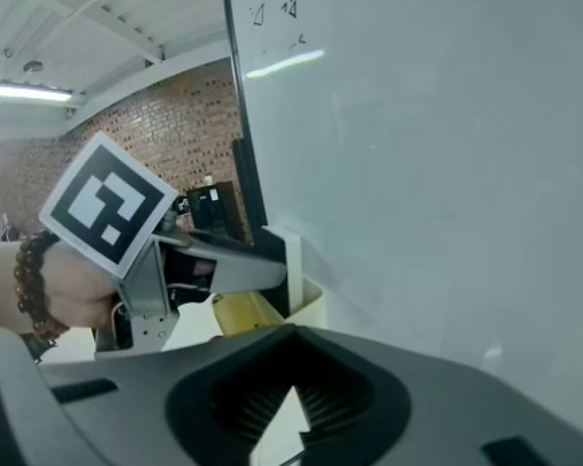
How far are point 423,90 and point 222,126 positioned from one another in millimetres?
2427

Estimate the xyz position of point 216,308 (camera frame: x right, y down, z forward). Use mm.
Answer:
(-92, 94, 237)

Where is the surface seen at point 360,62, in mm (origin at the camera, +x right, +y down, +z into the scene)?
(39, -96, 88)

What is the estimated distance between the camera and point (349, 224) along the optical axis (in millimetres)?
143

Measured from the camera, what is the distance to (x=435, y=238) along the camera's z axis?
92 millimetres

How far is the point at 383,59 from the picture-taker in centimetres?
7.8

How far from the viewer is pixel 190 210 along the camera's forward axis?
6.397ft

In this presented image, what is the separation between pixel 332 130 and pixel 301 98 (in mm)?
43

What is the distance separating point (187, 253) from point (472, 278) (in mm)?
172

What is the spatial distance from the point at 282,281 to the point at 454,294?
14.1 centimetres

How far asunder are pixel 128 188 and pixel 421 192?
0.162 meters

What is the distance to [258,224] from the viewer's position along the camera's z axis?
0.925 feet

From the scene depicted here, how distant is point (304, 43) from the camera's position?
113mm

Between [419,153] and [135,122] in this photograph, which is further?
[135,122]

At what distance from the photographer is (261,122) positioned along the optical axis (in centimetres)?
20.1

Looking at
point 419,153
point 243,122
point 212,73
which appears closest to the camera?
point 419,153

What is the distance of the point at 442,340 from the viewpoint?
10.2cm

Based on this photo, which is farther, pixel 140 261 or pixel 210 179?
pixel 210 179

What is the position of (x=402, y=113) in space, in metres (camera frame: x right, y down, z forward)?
(0.056, -0.059, 0.083)

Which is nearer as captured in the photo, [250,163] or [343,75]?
[343,75]

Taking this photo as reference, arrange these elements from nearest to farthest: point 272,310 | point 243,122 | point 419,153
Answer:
1. point 419,153
2. point 272,310
3. point 243,122

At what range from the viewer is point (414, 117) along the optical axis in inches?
3.11
